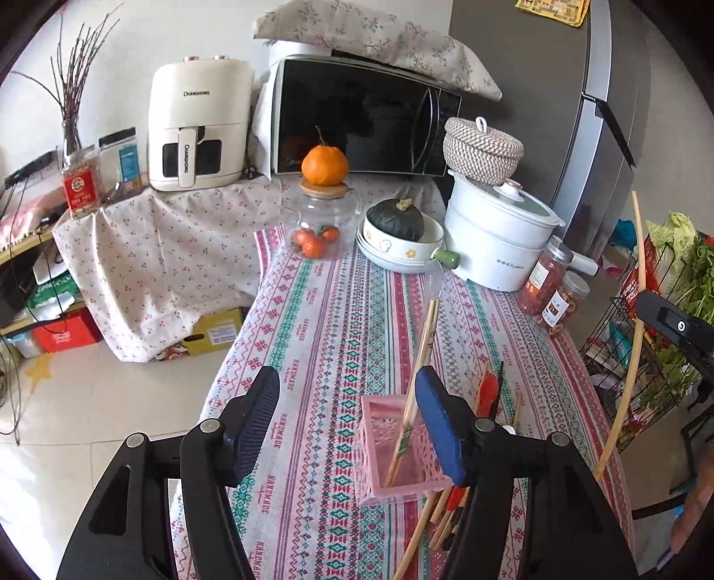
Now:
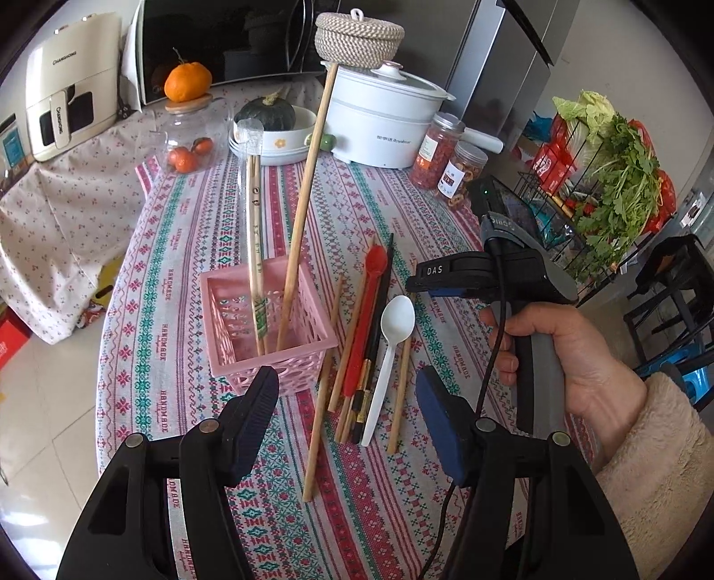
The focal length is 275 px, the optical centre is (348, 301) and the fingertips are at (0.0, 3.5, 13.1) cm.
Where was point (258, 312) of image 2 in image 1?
[404, 437]
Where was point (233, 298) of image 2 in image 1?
[381, 418]
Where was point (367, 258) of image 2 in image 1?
[481, 386]
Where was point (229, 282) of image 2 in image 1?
[384, 407]
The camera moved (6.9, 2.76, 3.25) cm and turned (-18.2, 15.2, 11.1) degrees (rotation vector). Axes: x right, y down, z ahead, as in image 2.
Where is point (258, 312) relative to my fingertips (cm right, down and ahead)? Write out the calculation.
Match in image 1: (404, 437)
Lens distortion: too large to triangulate
Estimated depth ~ 19.4 cm
Right of the camera ~ -6.6 cm
Down from the camera ~ 0.8 cm
Offset = (right, down, depth) - fingertips = (-6.6, 0.8, 19.4) - (0.0, 3.5, 13.1) = (-6.6, -2.7, 6.3) cm
Between the fingers? no
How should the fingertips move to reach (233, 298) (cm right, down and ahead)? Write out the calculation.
Match in image 1: (381, 418)
Lens distortion: too large to triangulate
Estimated depth ~ 19.9 cm
Right of the camera ~ -8.9 cm
Down from the camera ~ -0.2 cm
Offset = (right, down, depth) - fingertips = (-8.9, -0.2, 19.9) - (0.0, 3.5, 13.1) = (-8.9, -3.7, 6.8) cm
Between the fingers? no
